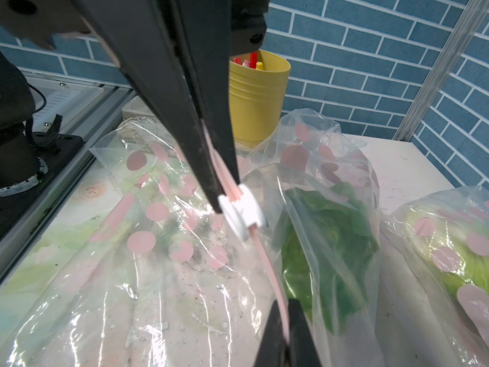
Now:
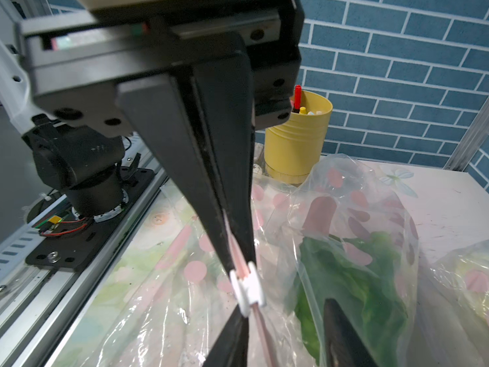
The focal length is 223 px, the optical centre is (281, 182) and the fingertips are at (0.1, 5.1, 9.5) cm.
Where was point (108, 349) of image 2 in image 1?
[25, 339]
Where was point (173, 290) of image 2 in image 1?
[115, 266]
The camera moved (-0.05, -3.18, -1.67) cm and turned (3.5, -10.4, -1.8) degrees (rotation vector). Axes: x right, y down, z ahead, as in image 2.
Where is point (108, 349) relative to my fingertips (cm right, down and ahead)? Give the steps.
In image 1: (25, 339)
Lens distortion: small, but non-square pixels can throw off triangulation
Depth by eye ≈ 23.1 cm
Right of the camera ≈ -18.0 cm
Down from the camera ≈ 16.2 cm
Offset = (right, down, depth) - fingertips = (-18.0, 16.2, 23.1) - (0.1, 5.1, 9.5) = (-18.1, 11.1, 13.6) cm
Between the fingers? no
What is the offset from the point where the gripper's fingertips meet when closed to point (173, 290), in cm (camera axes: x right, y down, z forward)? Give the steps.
In image 1: (115, 266)
Lens distortion: small, but non-square pixels can throw off triangulation
Depth by eye ≈ 28.0 cm
Right of the camera ≈ -13.5 cm
Down from the camera ≈ 12.7 cm
Offset = (right, down, depth) - fingertips = (-13.5, 12.7, 28.0) - (0.1, 5.1, 9.5) = (-13.6, 7.6, 18.5) cm
Between the fingers? no
